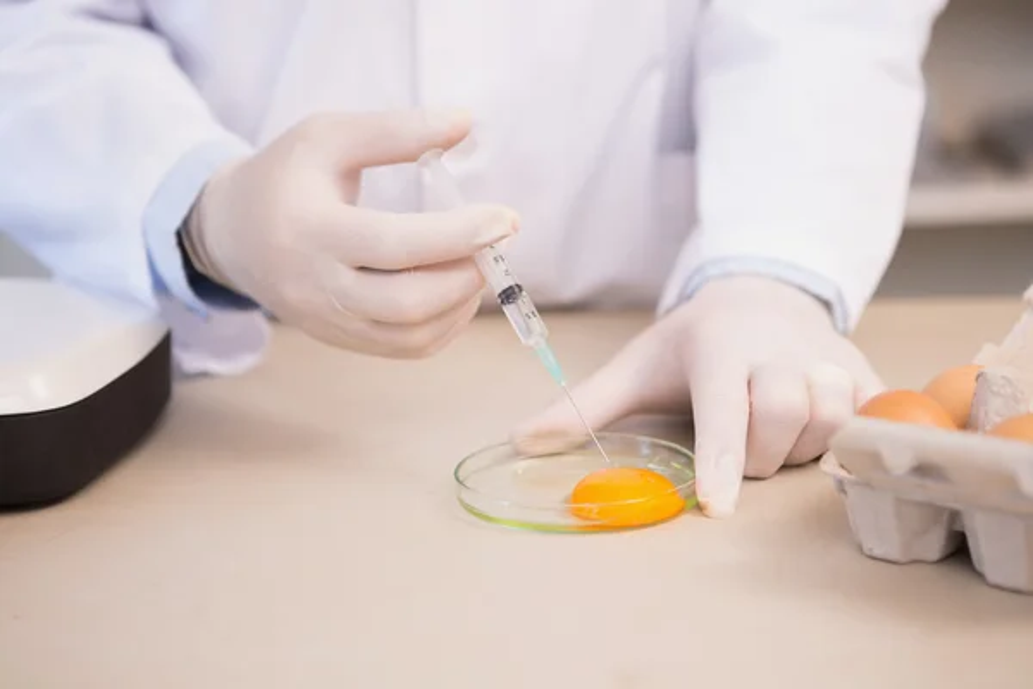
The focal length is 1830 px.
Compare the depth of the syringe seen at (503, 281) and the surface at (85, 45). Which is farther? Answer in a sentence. Measured from the camera, the farther of the syringe seen at (503, 281) and the surface at (85, 45) is the surface at (85, 45).
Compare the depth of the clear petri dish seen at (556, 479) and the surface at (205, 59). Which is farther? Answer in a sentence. Measured from the camera, the farther of the clear petri dish seen at (556, 479) and the surface at (205, 59) is the surface at (205, 59).
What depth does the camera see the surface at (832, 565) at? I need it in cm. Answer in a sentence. Looking through the camera, the surface at (832, 565) is about 64.1 cm away.
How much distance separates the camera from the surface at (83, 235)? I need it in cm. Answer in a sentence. Relative to the camera, the surface at (83, 235) sits at a depth of 83.0 cm.
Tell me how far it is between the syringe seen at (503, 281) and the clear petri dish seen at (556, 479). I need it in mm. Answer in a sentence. A straight line from the syringe seen at (503, 281) to the clear petri dish seen at (556, 479) would be 82 mm long.
